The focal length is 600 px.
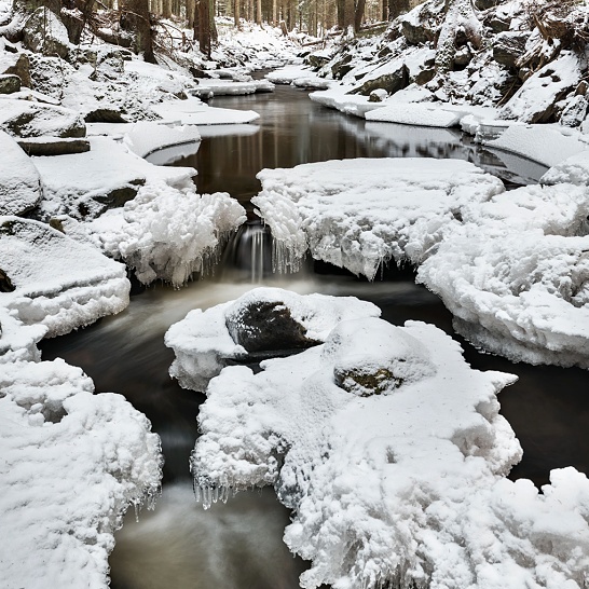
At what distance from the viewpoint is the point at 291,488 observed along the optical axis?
10.5ft

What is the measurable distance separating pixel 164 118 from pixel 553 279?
932cm

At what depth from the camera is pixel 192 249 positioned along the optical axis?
20.1 feet

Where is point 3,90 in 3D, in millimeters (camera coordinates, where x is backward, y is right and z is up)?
(-8488, -4261, 2995)

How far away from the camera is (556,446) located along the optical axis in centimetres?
366

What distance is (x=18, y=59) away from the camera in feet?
30.6

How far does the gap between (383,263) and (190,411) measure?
113 inches

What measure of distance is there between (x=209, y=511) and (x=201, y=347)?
1290 mm

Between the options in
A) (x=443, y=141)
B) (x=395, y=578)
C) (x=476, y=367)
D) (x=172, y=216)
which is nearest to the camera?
(x=395, y=578)

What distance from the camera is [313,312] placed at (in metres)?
4.59

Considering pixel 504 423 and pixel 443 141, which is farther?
pixel 443 141

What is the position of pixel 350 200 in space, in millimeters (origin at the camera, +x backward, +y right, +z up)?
(-6561, 608, 1043)

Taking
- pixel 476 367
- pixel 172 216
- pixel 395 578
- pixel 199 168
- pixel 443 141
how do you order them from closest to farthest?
pixel 395 578
pixel 476 367
pixel 172 216
pixel 199 168
pixel 443 141

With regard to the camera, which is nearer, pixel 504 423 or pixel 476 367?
pixel 504 423

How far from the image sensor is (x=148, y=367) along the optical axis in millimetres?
4660

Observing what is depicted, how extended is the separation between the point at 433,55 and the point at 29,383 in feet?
47.0

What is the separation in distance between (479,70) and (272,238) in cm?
958

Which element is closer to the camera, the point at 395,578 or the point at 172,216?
the point at 395,578

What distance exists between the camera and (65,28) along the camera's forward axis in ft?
36.9

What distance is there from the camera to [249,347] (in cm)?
422

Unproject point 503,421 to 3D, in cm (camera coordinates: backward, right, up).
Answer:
(-355, 121, -73)

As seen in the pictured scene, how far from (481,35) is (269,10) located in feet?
150

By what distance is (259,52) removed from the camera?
41033 millimetres
